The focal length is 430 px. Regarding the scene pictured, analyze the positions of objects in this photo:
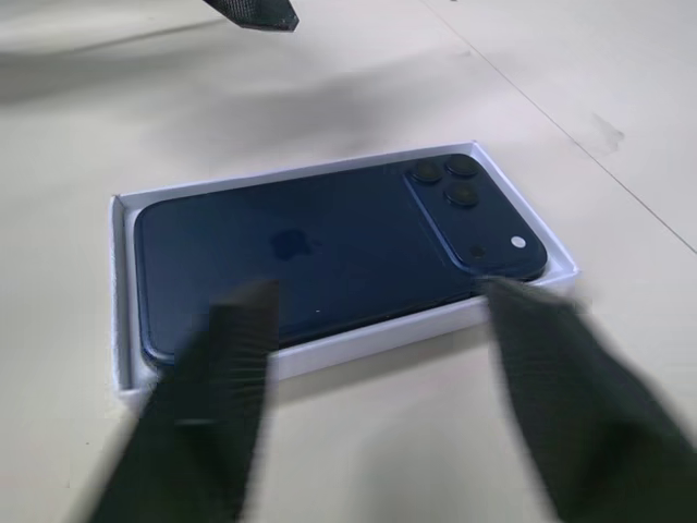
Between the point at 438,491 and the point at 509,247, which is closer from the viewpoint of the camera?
the point at 438,491

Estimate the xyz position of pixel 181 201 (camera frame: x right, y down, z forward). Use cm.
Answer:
(-6.9, -2.6, 18.5)

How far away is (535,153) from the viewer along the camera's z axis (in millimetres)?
267

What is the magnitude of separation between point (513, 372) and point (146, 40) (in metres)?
0.34

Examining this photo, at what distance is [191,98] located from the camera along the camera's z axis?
0.27 m

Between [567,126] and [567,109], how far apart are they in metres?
0.02

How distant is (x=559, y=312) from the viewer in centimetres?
7.5

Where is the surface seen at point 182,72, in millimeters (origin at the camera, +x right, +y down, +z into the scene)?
(-109, -128, 290)

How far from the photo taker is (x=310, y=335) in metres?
0.15

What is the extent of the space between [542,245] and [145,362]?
0.543ft

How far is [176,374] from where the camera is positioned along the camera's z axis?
0.222 feet

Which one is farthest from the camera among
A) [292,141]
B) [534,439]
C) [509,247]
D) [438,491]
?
[292,141]

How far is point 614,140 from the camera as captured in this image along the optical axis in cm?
28.1

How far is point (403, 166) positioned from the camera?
21.2cm

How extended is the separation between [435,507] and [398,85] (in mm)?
267

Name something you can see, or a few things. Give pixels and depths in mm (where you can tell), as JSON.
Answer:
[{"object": "white box", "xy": [126, 301], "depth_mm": 154}, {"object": "phone", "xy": [327, 245]}]

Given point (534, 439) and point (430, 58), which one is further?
point (430, 58)

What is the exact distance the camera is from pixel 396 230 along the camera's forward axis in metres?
0.18
